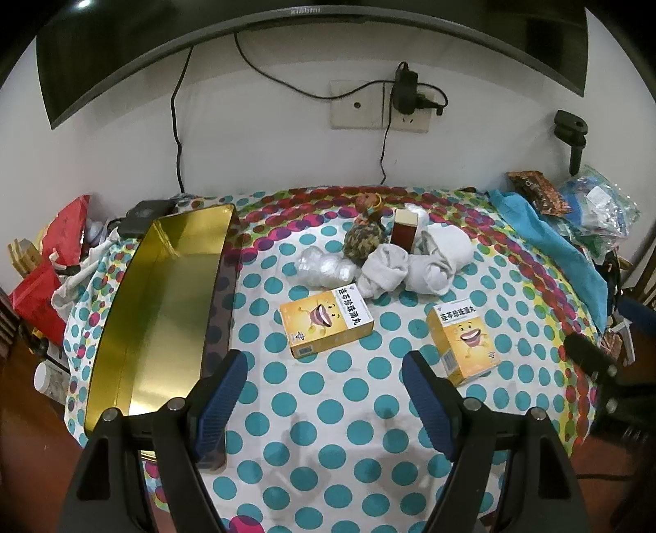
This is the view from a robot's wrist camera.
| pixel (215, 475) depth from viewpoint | 170 millimetres |
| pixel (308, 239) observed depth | 359 millimetres |
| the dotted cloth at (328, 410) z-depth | 215 millimetres |
